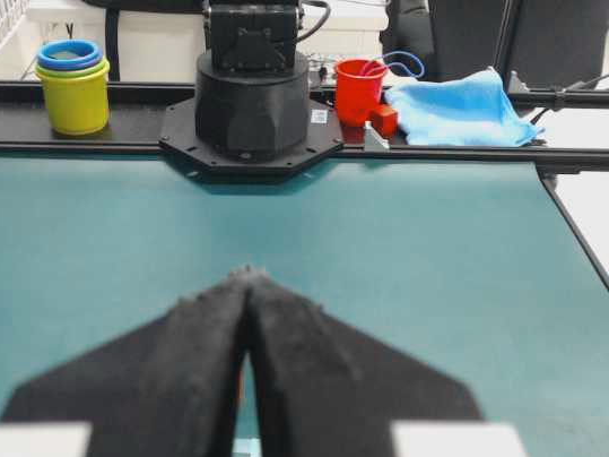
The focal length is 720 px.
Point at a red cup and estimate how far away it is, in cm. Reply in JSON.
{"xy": [360, 91], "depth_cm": 91.8}
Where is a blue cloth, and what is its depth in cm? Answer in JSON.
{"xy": [457, 110], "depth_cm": 98.3}
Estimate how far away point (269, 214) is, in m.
0.755
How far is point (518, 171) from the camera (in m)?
0.859
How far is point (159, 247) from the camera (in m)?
0.692
